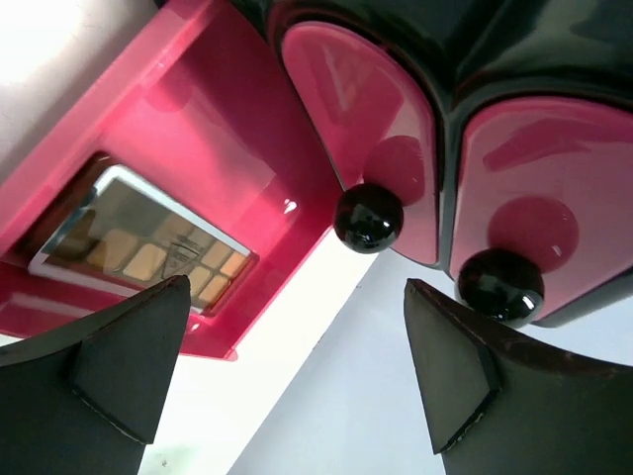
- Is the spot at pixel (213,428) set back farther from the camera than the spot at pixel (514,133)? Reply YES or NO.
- YES.
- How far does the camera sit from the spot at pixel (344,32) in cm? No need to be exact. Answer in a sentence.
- The camera is separated from the spot at pixel (344,32) by 9 centimetres.
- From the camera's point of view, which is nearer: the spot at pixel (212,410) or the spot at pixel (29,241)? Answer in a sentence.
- Between the spot at pixel (212,410) and the spot at pixel (29,241), the one that comes first in depth is the spot at pixel (29,241).
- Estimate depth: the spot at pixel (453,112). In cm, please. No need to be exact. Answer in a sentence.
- From the look of it, the spot at pixel (453,112) is 9 centimetres from the camera.
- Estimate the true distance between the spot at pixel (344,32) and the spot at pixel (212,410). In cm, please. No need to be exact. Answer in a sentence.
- Taking depth into account, the spot at pixel (344,32) and the spot at pixel (212,410) are 36 centimetres apart.
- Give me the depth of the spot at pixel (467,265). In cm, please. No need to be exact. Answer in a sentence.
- Along the camera's viewing axis, the spot at pixel (467,265) is 14 centimetres out.
